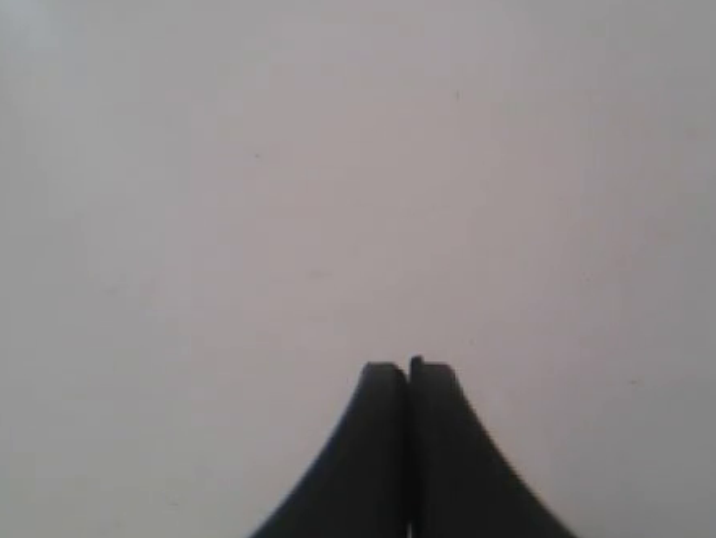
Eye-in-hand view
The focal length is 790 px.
(1) Between the spot at pixel (606, 417) and the spot at pixel (2, 354), how much farther out is the latter?
Solution: Around 4.0 cm.
(2) Say the depth of the spot at pixel (694, 49).
Solution: Around 32.9 cm.
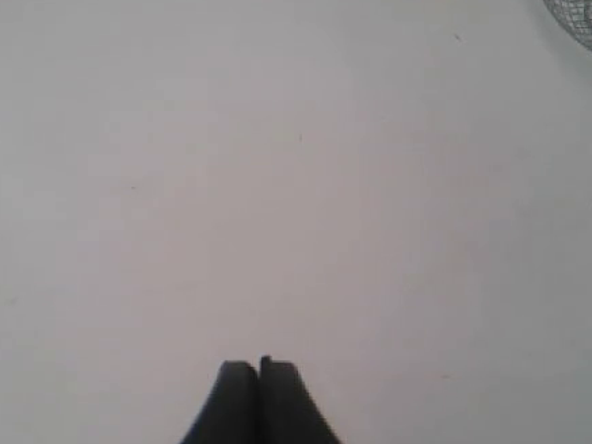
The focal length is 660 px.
(3) Say the depth of the spot at pixel (179, 198).
Solution: Around 30.8 cm.
